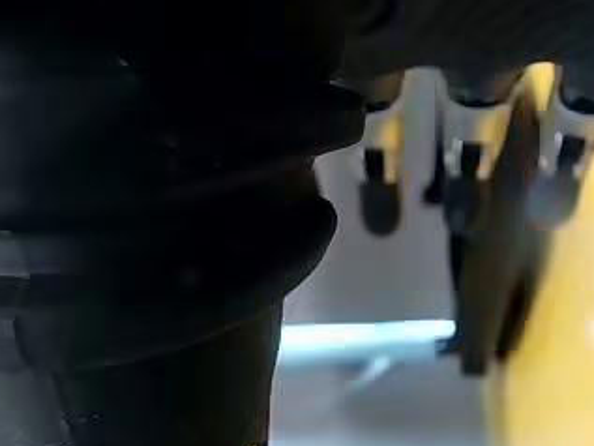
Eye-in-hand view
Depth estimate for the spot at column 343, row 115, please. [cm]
6.6
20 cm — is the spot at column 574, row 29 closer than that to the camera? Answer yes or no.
Yes.
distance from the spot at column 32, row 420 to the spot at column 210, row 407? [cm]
1.9
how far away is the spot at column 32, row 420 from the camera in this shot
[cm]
6.8
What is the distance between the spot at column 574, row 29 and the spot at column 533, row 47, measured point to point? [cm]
0.6
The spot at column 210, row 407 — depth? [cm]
7.3
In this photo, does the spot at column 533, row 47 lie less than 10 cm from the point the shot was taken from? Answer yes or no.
Yes.
